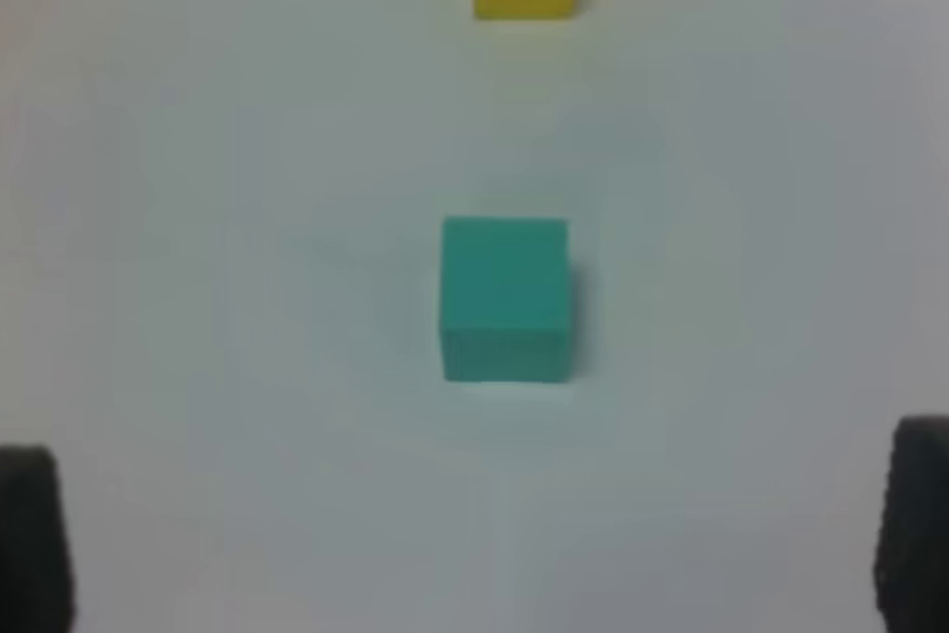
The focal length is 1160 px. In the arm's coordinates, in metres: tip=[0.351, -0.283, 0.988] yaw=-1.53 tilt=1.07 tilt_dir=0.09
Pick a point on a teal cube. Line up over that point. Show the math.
Teal cube: at (507, 294)
Going straight down, the gripper lands: below the picture
Gap right in the picture ≈ 0.014 m
Gap up in the picture ≈ 0.148 m
Picture right, in the arm's axes = (cos(yaw), sin(yaw)) = (cos(-1.53), sin(-1.53)) = (0.041, -0.999)
Picture up, in the arm's axes = (-sin(yaw), cos(yaw)) = (0.999, 0.041)
Move = gap right · picture right + gap up · picture up = 0.014 · (0.041, -0.999) + 0.148 · (0.999, 0.041) = (0.148, -0.008) m
New position = tip + move = (0.351, -0.283) + (0.148, -0.008) = (0.499, -0.291) m
Length of the move = √(0.148² + (-0.008)²) = 0.148 m
Lined up before moving (within 0.02 m)? 0.148 ≥ 0.02, so no
